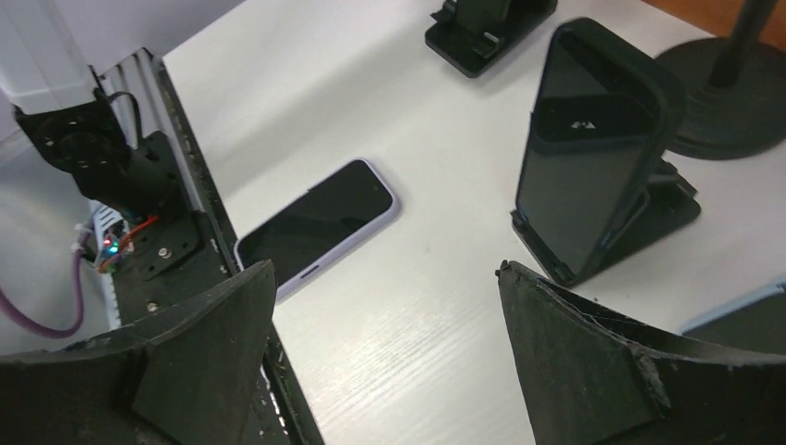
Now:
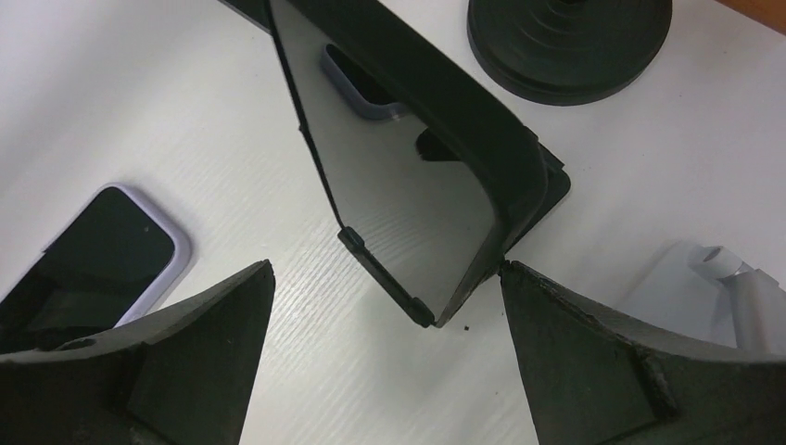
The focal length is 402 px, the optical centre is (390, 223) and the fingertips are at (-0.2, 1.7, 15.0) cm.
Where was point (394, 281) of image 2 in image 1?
[547, 249]
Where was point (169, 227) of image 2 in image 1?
[391, 189]
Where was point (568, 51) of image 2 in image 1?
[712, 119]
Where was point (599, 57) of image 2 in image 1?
[738, 126]
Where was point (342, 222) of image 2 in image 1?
[519, 204]
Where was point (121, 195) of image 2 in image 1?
[364, 165]
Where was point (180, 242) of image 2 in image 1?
[396, 199]
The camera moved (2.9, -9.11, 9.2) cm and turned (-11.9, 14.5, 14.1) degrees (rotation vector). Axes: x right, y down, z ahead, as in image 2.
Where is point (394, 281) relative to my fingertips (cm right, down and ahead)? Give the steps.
In image 1: (547, 249)
Lens distortion: small
Corrected for the turn = (547, 249) rotated by (11.9, -14.5, -14.1) degrees = (432, 141)
Shift in y = 141 - 281 = -140 px
Pixels from centre = 141 - 223 = -82 px
Depth = (focal length · move down - pixels from centre · move ahead) / shift = (402 · (-9.11) - (-82) · 9.2) / (-140) = (-3662.22 - (-754.4)) / (-140) = -2907.82 / (-140) = 20.8 cm
Right of the camera = (x - centre x) · depth / focal length = (394 - 390) · 20.8 / 402 = 0.2 cm
Down from the camera = (y - centre y) · depth / focal length = (281 - 223) · 20.8 / 402 = 3.0 cm
Offset = (right, down, depth) - fingertips = (0.2, 3.0, 20.8) - (-0.2, 1.7, 15.0) = (0.4, 1.3, 5.8) cm
Would closing now pinch that exact spot? no
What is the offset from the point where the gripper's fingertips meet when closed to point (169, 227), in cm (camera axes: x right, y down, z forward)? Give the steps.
In image 1: (391, 189)
Lens distortion: small
Corrected for the turn = (391, 189) rotated by (11.9, -14.5, -14.1) degrees = (266, 114)
Shift in y = 114 - 227 = -113 px
Pixels from centre = 114 - 223 = -109 px
Depth = (focal length · move down - pixels from centre · move ahead) / shift = (402 · (-9.11) - (-109) · 9.2) / (-113) = (-3662.22 - (-1002.8)) / (-113) = -2659.42 / (-113) = 23.5 cm
Right of the camera ≈ -13.1 cm
Down from the camera ≈ 0.2 cm
Offset = (right, down, depth) - fingertips = (-13.1, 0.2, 23.5) - (-0.2, 1.7, 15.0) = (-12.9, -1.5, 8.5) cm
Would closing now pinch that exact spot? no
